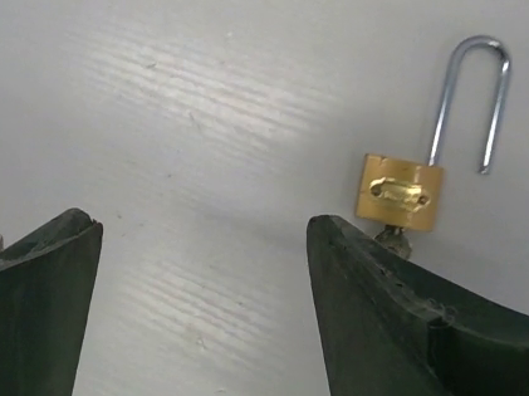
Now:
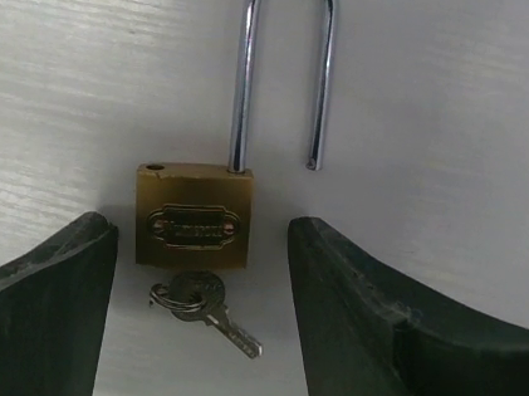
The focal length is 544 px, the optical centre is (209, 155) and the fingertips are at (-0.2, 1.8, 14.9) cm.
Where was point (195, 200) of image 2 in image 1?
[403, 178]
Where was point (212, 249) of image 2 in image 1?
[412, 211]
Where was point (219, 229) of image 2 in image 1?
[417, 198]
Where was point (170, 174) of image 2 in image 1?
[388, 160]
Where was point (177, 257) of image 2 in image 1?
[388, 213]
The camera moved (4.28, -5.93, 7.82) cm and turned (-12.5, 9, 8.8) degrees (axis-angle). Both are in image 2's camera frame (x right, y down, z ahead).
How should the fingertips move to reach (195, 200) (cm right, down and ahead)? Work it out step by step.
Match in image 1: (403, 178)
Lens distortion: small
Without the rotation = (403, 178) rotated by (12.5, -9, -8.8) degrees = (306, 37)
Parallax in y = 37 − 200 = -163 px
Pixels from centre = 37 − 155 = -118 px
Depth = (focal length × move down − pixels from centre × move ahead) / parallax = (544 × (-5.93) − (-118) × 7.82) / (-163) = (-3225.92 − (-922.76)) / (-163) = -2303.16 / (-163) = 14.1 cm
Right of the camera = (x − centre x) × depth / focal length = (195 − 209) × 14.1 / 544 = -0.4 cm
Down from the camera = (y − centre y) × depth / focal length = (200 − 155) × 14.1 / 544 = 1.2 cm
From the fingertips = (right, down, depth) − fingertips = (-0.4, 1.2, 14.1) − (-0.2, 1.8, 14.9) = (-0.2, -0.6, -0.8) cm
Between the fingers? yes
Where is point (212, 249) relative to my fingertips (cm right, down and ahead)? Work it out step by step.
Match in image 1: (412, 211)
Lens distortion: small
Without the rotation = (412, 211) rotated by (12.5, -9, -8.8) degrees = (317, 68)
Parallax in y = 68 − 249 = -181 px
Pixels from centre = 68 − 155 = -87 px
Depth = (focal length × move down − pixels from centre × move ahead) / parallax = (544 × (-5.93) − (-87) × 7.82) / (-181) = (-3225.92 − (-680.34)) / (-181) = -2545.58 / (-181) = 14.1 cm
Right of the camera = (x − centre x) × depth / focal length = (212 − 209) × 14.1 / 544 = 0.1 cm
Down from the camera = (y − centre y) × depth / focal length = (249 − 155) × 14.1 / 544 = 2.4 cm
From the fingertips = (right, down, depth) − fingertips = (0.1, 2.4, 14.1) − (-0.2, 1.8, 14.9) = (0.3, 0.6, -0.8) cm
Between the fingers? yes
